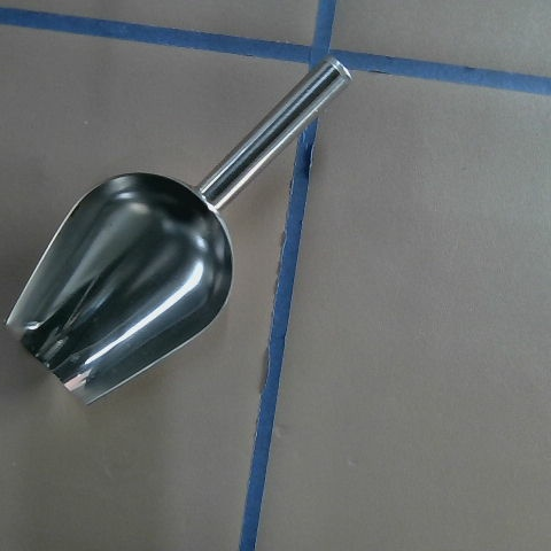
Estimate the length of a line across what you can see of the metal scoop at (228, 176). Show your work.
Actual size ≈ 23.9 cm
Endpoints: (42, 363), (341, 64)
Size in pixels = √((341 - 42)² + (363 - 64)²) = 423 px
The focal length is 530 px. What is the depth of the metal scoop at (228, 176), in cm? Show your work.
Distance = focal length × actual size / size in pixels = 530 × 23.9 / 423 = 29.9 cm
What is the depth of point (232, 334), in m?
0.329
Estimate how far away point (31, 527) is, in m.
0.341
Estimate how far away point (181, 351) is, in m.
0.330
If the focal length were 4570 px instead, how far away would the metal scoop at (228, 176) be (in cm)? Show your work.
Distance = focal length × actual size / size in pixels = 4570 × 23.9 / 423 = 258.2 cm
